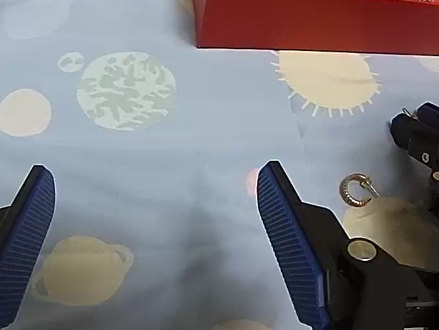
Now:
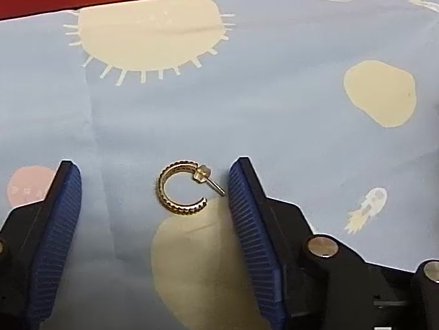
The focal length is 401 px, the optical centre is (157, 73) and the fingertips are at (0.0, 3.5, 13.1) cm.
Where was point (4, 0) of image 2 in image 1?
[231, 36]
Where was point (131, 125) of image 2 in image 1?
[325, 146]
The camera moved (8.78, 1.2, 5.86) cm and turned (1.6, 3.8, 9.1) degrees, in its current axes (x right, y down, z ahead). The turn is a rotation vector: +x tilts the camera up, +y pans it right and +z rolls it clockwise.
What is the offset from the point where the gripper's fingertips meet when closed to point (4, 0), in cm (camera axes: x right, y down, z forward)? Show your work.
Match in image 1: (231, 36)
Lens distortion: large, but it has little effect on this depth
With the camera's turn undone = (231, 36) rotated by (-1.6, -3.8, -9.1) degrees = (198, 39)
Shift in x = 198 - 4 = 194 px
Pixels from centre = 198 - 157 = 41 px
Depth = (focal length · move right - pixels from centre · move ahead) / shift = (401 · 8.78 - 41 · 5.86) / 194 = (3520.78 - 240.26) / 194 = 3280.52 / 194 = 16.9 cm
Right of the camera ≈ -6.9 cm
Down from the camera ≈ -3.2 cm
Offset = (right, down, depth) - fingertips = (-6.9, -3.2, 16.9) - (0.0, 3.5, 13.1) = (-6.9, -6.7, 3.8) cm
Between the fingers? no
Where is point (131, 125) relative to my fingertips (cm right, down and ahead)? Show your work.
Match in image 1: (325, 146)
Lens distortion: too large to triangulate
Depth ≈ 13.7 cm
Right of the camera = (x - centre x) · depth / focal length = (131 - 157) · 13.7 / 401 = -0.9 cm
Down from the camera = (y - centre y) · depth / focal length = (125 - 73) · 13.7 / 401 = 1.8 cm
Offset = (right, down, depth) - fingertips = (-0.9, 1.8, 13.7) - (0.0, 3.5, 13.1) = (-0.9, -1.7, 0.6) cm
Between the fingers? maybe
